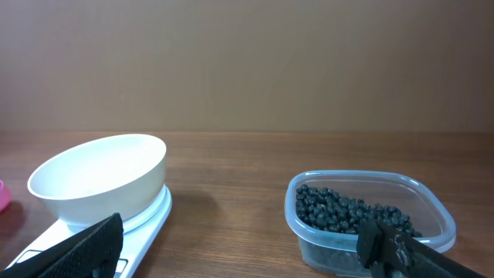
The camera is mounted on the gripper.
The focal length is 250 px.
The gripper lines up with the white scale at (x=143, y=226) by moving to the left.
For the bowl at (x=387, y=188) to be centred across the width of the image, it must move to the left.
